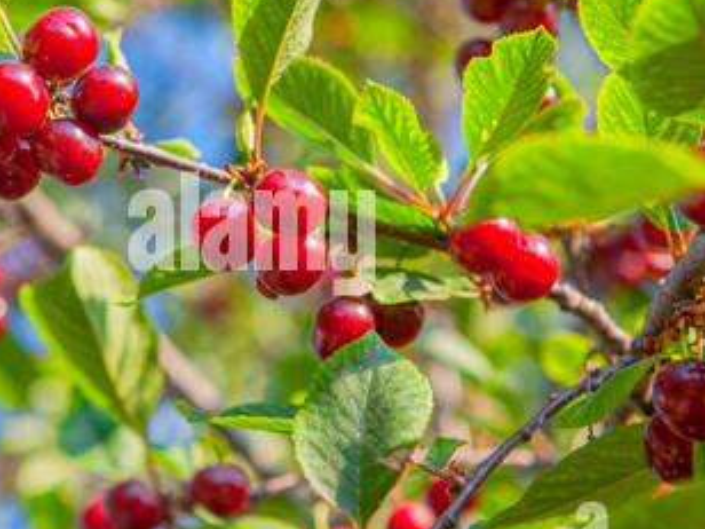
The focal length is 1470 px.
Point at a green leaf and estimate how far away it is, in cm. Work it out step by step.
Position in the image: (360, 424)
Edges: (335, 507), (383, 344)
Span in pixels = √((383 - 335)² + (507 - 344)²) = 170 px
True span ≈ 3.6 cm
Depth = focal length × true span / span in pixels = 1470 × 3.6 / 170 = 31.1 cm
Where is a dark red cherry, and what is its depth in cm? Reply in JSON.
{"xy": [692, 399], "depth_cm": 27.7}
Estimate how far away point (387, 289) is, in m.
0.319
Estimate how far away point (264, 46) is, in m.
0.315
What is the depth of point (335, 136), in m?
0.337
